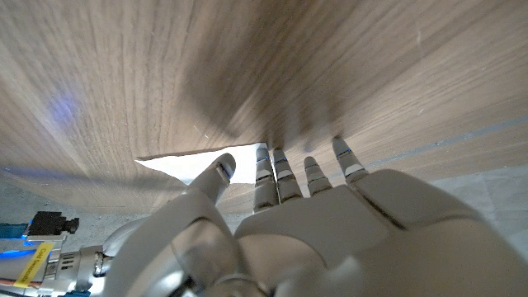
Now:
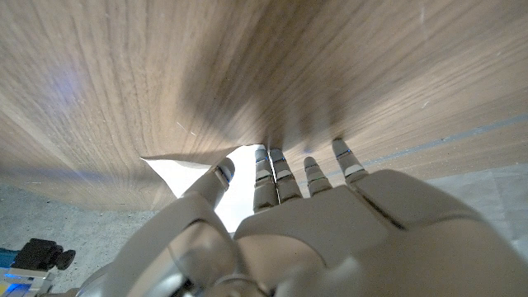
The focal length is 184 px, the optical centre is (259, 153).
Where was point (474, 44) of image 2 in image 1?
[463, 61]
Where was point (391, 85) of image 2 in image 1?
[391, 94]
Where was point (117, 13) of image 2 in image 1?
[159, 32]
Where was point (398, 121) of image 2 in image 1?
[397, 126]
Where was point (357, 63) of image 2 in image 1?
[362, 75]
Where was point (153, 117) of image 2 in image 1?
[172, 121]
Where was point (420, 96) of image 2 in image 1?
[416, 104]
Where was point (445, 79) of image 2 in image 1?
[439, 89]
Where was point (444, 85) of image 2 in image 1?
[437, 94]
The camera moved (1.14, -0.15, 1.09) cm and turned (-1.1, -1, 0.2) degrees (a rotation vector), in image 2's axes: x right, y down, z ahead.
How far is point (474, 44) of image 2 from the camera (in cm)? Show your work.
In image 1: (463, 61)
Lens distortion: small, but non-square pixels can throw off triangulation
Estimated depth ≈ 8.8 cm
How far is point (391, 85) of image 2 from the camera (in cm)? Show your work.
In image 1: (391, 94)
Lens distortion: small, but non-square pixels can throw off triangulation
Estimated depth ≈ 11.0 cm
